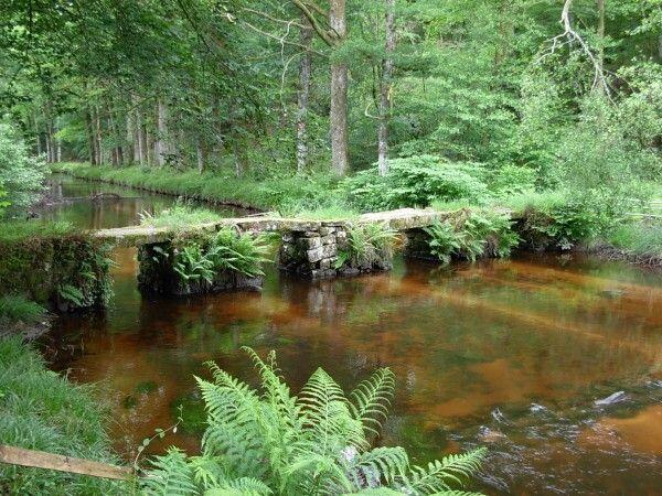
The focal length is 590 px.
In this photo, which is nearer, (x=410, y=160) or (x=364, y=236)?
(x=364, y=236)

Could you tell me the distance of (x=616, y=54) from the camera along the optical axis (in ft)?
76.3

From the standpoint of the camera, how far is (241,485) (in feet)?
10.2

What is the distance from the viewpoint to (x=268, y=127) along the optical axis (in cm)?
680

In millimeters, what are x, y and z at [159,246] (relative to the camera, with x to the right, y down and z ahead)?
(-2887, -28, 9945)

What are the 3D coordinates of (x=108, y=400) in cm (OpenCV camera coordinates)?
(-218, 150, 580)

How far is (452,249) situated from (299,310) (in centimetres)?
526

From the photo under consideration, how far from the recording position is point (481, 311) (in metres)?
9.62

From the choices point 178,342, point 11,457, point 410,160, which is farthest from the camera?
point 410,160

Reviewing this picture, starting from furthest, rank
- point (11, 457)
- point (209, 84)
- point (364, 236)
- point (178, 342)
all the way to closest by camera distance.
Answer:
point (364, 236), point (178, 342), point (209, 84), point (11, 457)

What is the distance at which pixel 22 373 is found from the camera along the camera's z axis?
17.0ft

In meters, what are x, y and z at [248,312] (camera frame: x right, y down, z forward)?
(-1.30, 1.02, 9.37)

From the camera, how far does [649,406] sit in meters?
6.12

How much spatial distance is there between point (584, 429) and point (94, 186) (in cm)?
3244

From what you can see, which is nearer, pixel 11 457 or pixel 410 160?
pixel 11 457

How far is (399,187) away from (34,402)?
11.7 meters

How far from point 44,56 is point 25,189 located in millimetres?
9996

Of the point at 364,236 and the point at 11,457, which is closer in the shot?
the point at 11,457

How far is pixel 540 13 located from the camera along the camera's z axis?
81.4ft

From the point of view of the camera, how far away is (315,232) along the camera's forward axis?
11.7 metres

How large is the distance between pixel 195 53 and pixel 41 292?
4384 millimetres

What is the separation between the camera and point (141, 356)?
7.23 metres

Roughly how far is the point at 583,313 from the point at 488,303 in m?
1.50
